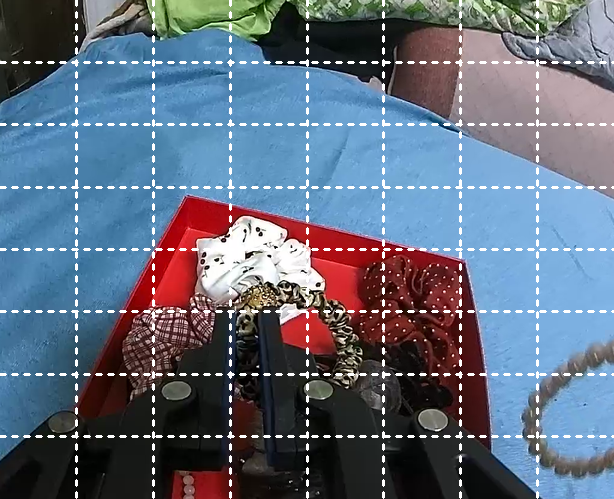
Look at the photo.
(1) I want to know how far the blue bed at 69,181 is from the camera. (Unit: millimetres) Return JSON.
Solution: {"estimate_mm": 305}
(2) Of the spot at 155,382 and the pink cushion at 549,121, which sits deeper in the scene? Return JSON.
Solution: {"estimate": "pink cushion at 549,121"}
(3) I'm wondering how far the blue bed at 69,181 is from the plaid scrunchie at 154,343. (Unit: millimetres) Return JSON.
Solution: {"estimate_mm": 226}
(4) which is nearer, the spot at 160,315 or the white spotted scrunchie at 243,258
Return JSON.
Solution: {"estimate": "spot at 160,315"}
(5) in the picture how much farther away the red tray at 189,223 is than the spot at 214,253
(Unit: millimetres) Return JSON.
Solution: {"estimate_mm": 55}
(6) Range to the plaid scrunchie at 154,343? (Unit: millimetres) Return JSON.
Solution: {"estimate_mm": 185}
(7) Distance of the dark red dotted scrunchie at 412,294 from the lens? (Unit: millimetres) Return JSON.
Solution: {"estimate_mm": 263}
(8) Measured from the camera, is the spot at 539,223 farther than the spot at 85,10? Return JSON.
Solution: {"estimate": false}
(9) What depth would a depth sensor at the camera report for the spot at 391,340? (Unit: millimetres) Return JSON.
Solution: {"estimate_mm": 230}
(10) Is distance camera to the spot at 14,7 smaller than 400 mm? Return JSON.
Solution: {"estimate": false}
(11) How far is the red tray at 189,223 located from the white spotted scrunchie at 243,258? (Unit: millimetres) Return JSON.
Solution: {"estimate_mm": 83}
